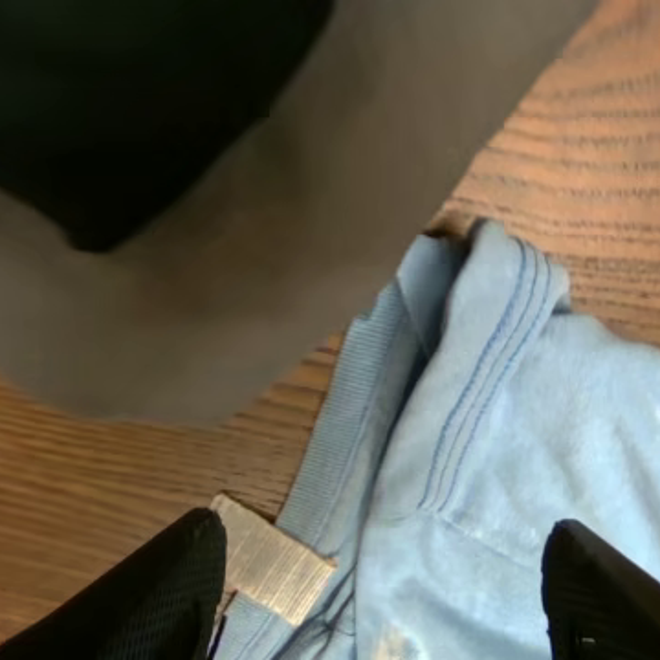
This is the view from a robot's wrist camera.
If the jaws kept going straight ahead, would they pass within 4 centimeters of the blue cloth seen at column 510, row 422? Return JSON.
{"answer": false}

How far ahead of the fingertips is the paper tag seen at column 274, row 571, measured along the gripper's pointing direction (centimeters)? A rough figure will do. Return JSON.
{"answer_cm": 8}

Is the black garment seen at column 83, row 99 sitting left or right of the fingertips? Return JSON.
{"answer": "left"}

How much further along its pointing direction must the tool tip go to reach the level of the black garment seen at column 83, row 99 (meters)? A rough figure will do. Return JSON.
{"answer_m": 0.05}

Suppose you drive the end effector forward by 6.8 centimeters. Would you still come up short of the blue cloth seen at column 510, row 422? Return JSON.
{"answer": true}

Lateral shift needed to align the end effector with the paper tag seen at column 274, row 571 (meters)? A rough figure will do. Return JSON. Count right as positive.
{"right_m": -0.04}

